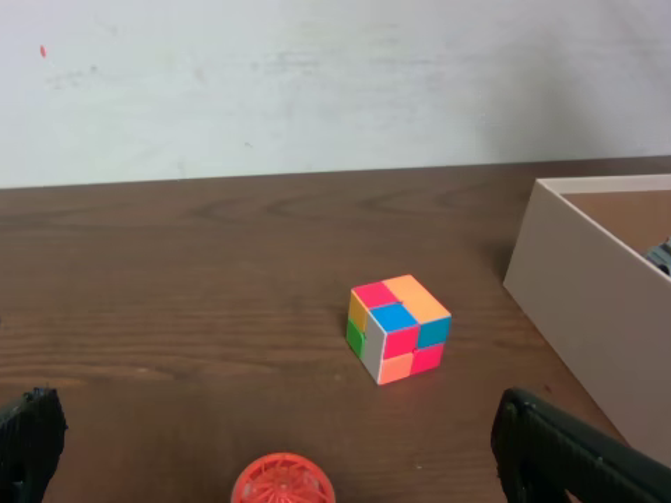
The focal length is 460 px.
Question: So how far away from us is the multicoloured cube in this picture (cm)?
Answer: 29.1

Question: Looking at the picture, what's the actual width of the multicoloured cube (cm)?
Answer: 7.3

